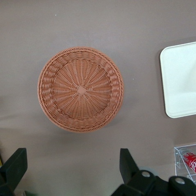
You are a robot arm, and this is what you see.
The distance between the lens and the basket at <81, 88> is 0.579 metres.
